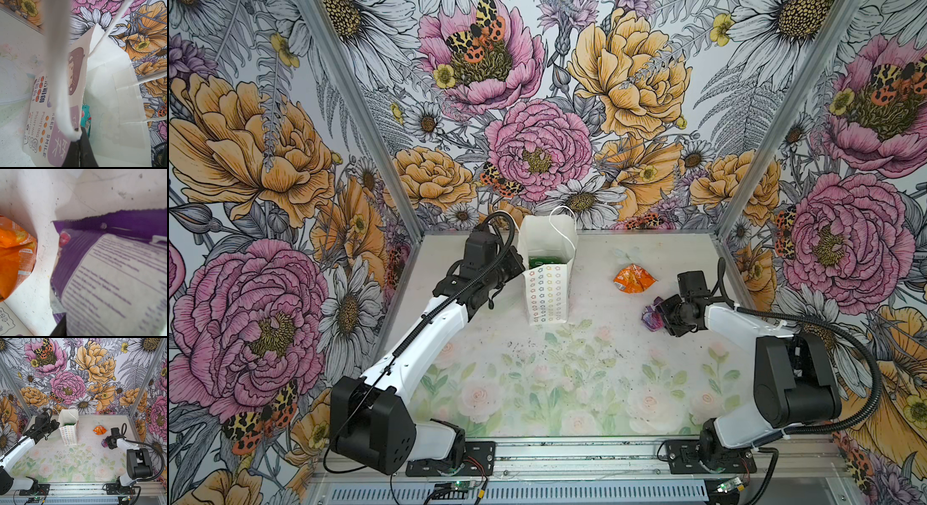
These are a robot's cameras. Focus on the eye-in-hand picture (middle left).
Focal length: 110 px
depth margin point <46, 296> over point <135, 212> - 5 inches
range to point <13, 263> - 6 inches
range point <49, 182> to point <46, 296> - 7 inches
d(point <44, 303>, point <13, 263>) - 4 inches
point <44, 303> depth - 9 inches
